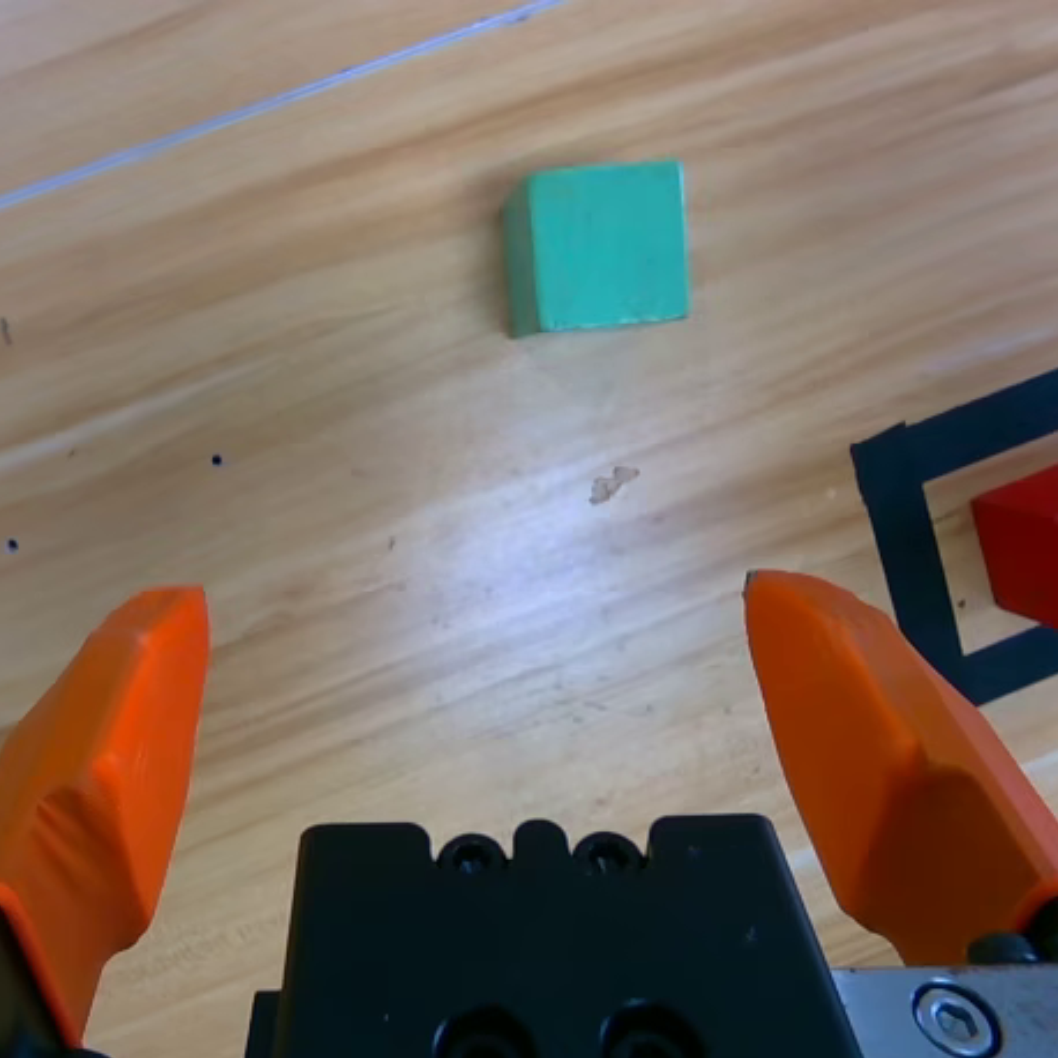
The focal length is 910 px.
**Question:** What's the distance between the green cube at pixel column 601, row 248 and the red cube at pixel column 1049, row 537?
**Answer:** ~0.161 metres

**Question:** will need to grip the green cube at pixel column 601, row 248, how wide is it
**Answer:** 0.050 metres wide.

**Question:** Pick the farther one: the black tape rectangle or the green cube at pixel column 601, row 248.
**Answer:** That would be the black tape rectangle.

